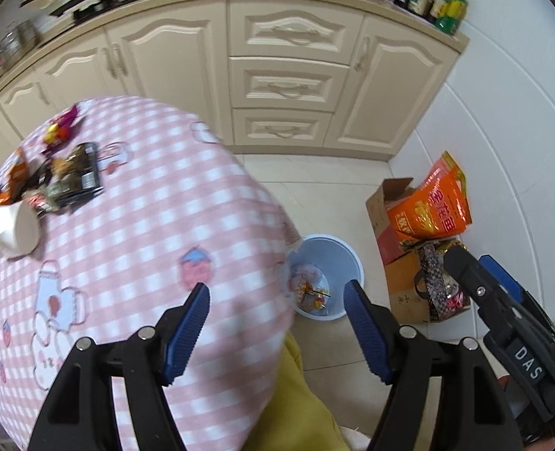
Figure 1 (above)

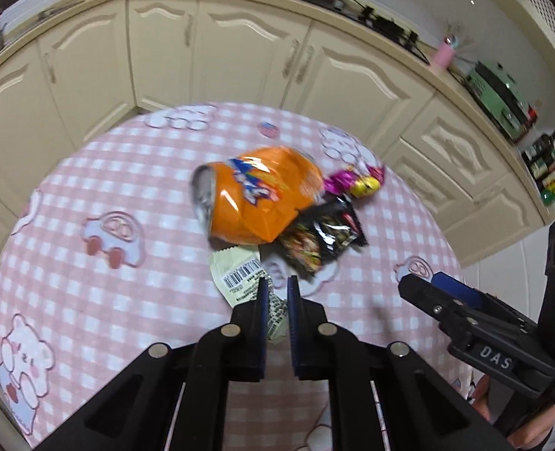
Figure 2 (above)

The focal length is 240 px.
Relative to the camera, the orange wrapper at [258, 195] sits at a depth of 15.8 cm.
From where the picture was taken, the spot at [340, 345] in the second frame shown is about 6.5 cm away.
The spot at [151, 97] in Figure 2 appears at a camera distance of 93.3 cm.
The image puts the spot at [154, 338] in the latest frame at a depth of 13.8 cm.
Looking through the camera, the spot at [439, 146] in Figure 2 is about 61.0 cm away.
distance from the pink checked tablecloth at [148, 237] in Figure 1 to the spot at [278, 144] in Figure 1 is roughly 94.2 cm
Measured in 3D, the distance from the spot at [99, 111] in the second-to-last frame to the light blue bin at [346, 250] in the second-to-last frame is 67.5 cm.
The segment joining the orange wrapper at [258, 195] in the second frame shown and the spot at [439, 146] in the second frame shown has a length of 74.9 cm.
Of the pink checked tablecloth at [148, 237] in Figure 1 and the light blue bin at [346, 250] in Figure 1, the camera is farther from the light blue bin.
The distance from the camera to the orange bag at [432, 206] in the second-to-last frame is 73.4 cm.
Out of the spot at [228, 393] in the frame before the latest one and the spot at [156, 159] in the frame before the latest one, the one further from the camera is the spot at [156, 159] in the frame before the latest one.
